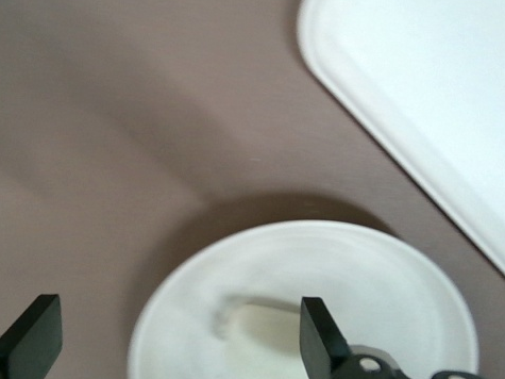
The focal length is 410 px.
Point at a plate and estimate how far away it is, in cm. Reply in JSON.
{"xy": [216, 349], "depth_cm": 26.3}
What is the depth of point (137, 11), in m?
0.210
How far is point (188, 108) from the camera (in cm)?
22.3
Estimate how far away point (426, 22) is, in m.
0.205
